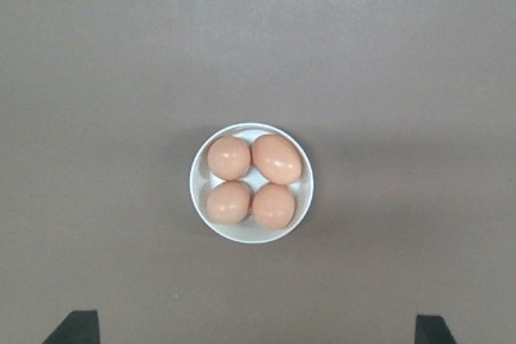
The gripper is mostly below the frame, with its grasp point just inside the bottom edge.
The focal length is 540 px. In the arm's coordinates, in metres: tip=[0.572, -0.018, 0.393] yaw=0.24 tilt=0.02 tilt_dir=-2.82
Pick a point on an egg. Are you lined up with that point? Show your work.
Egg: pixel (276, 158)
Spot straight below the gripper: (290, 151)
Offset right in the picture ~ -0.013 m
Offset up in the picture ~ -0.007 m
Picture right, in the arm's axes = (cos(yaw), sin(yaw)) = (cos(0.24), sin(0.24)) = (0.971, 0.238)
Picture up, in the arm's axes = (-sin(yaw), cos(yaw)) = (-0.238, 0.971)
Move = offset right * picture right + offset up * picture up = -0.013 * (0.971, 0.238) + (-0.007) * (-0.238, 0.971) = (-0.011, -0.010) m
New position = tip + move = (0.572, -0.018) + (-0.011, -0.010) = (0.561, -0.028) m
Distance to move = sqrt((-0.011)**2 + (-0.010)**2) = 0.015 m
Lined up (within 0.02 m)? 0.015 < 0.02, so yes
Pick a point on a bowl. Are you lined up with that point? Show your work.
Bowl: pixel (203, 182)
Spot straight below the gripper: (290, 151)
Offset right in the picture ~ -0.088 m
Offset up in the picture ~ -0.033 m
Picture right, in the arm's axes = (cos(yaw), sin(yaw)) = (cos(0.24), sin(0.24)) = (0.971, 0.238)
Picture up, in the arm's axes = (-sin(yaw), cos(yaw)) = (-0.238, 0.971)
Move = offset right * picture right + offset up * picture up = -0.088 * (0.971, 0.238) + (-0.033) * (-0.238, 0.971) = (-0.078, -0.053) m
New position = tip + move = (0.572, -0.018) + (-0.078, -0.053) = (0.494, -0.071) m
Distance to move = sqrt((-0.078)**2 + (-0.053)**2) = 0.094 m
Lined up (within 0.02 m)? 0.094 >= 0.02, so no
